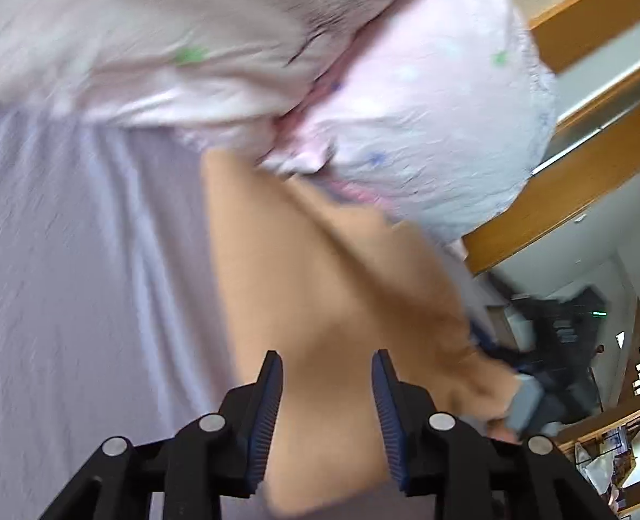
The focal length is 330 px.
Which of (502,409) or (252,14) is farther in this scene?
(502,409)

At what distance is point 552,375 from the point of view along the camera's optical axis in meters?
0.226

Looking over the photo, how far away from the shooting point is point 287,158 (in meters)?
0.322

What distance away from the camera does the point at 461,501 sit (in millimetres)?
48

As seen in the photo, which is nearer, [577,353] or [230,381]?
[230,381]

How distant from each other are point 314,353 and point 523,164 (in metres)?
0.452

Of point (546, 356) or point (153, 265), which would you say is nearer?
point (153, 265)

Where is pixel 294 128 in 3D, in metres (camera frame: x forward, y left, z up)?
(0.313, 0.026, 0.131)

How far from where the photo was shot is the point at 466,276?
635 mm

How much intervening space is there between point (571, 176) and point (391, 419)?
1.898m

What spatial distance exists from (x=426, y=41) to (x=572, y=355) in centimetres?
32.6

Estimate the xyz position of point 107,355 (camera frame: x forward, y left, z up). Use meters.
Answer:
(0.136, 0.106, -0.046)

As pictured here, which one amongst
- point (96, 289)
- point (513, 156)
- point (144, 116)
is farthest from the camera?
point (513, 156)

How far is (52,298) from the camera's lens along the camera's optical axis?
12.7 cm

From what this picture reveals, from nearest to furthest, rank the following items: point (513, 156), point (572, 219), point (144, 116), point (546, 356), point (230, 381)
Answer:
point (230, 381), point (144, 116), point (546, 356), point (513, 156), point (572, 219)

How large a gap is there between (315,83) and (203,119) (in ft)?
0.456

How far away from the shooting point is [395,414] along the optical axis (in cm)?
8.2

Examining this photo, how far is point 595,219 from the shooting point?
164.0cm

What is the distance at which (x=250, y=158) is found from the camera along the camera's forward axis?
0.285 metres

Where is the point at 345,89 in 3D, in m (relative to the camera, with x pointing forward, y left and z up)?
(0.313, -0.026, 0.178)

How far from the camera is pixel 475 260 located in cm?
171.2

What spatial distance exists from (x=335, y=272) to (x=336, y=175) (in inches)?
6.86

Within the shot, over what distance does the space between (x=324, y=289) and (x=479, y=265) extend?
171.3 cm
